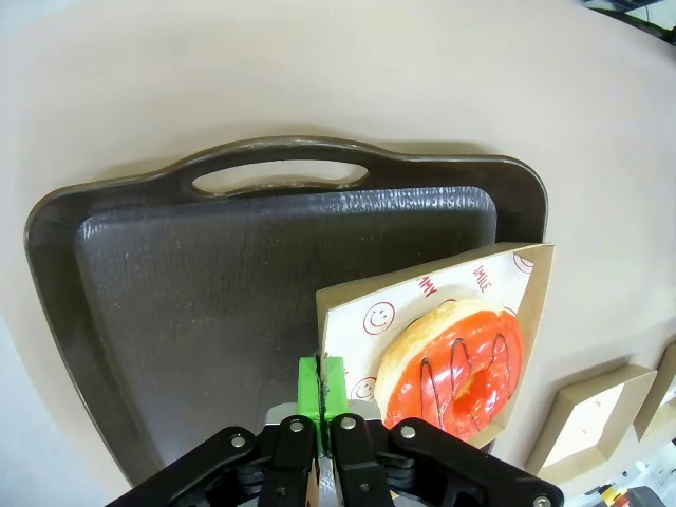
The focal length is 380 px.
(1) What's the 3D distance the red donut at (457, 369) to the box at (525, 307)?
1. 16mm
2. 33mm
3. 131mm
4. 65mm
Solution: 4
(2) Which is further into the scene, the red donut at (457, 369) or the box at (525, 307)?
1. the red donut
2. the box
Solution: 2
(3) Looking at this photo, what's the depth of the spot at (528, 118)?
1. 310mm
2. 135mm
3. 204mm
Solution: 3
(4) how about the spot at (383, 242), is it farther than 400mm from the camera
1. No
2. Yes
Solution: 1
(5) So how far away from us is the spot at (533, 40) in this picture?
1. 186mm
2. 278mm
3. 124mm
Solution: 1
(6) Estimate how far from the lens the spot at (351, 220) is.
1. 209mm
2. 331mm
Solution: 1
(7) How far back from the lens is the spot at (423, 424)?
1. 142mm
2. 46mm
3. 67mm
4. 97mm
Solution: 4
